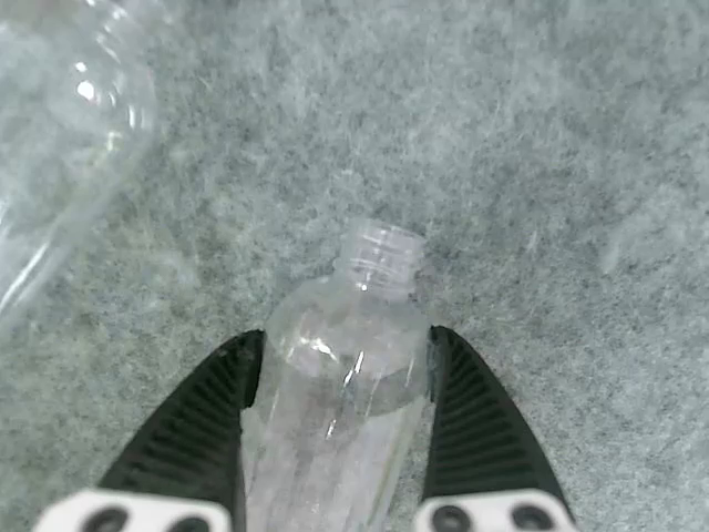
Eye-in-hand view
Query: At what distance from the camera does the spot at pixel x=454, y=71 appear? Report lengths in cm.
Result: About 11.8 cm
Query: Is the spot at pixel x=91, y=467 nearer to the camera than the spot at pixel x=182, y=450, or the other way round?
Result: The spot at pixel x=182, y=450
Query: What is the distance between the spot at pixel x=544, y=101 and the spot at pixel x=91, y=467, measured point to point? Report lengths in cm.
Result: About 15.2 cm
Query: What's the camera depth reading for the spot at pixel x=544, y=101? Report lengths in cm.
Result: About 12.3 cm
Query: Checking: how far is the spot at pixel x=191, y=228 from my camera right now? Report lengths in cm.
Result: About 12.1 cm
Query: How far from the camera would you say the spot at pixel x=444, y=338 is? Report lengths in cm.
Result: About 12.6 cm
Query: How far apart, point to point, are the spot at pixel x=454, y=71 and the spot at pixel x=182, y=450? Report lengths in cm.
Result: About 9.9 cm
